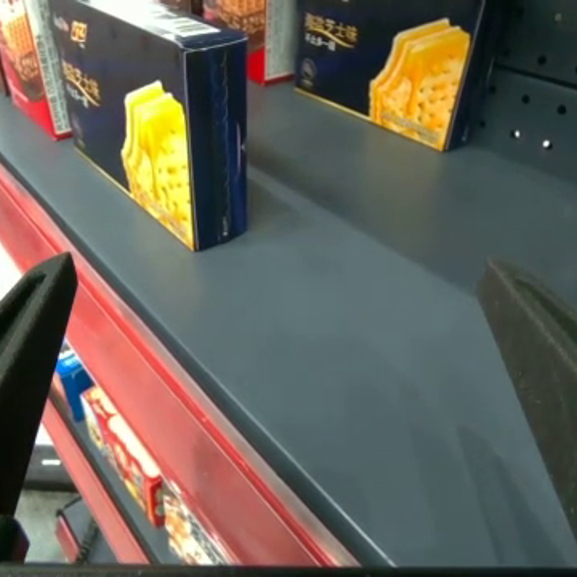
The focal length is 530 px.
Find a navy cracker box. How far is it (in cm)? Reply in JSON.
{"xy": [396, 55], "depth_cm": 39.4}
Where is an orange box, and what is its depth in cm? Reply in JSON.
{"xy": [129, 462], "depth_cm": 50.7}
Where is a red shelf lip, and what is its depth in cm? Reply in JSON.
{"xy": [271, 534], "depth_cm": 18.7}
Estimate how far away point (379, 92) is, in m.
0.419
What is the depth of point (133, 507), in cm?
52.7
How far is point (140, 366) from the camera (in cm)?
24.4
